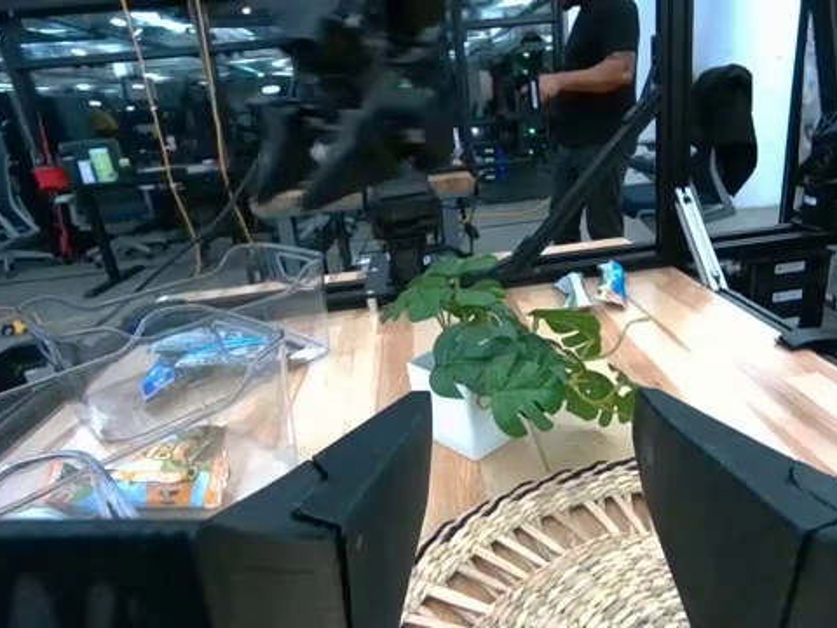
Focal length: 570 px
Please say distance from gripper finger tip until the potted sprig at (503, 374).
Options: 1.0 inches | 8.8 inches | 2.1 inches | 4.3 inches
8.8 inches

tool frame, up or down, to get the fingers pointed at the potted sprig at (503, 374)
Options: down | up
down

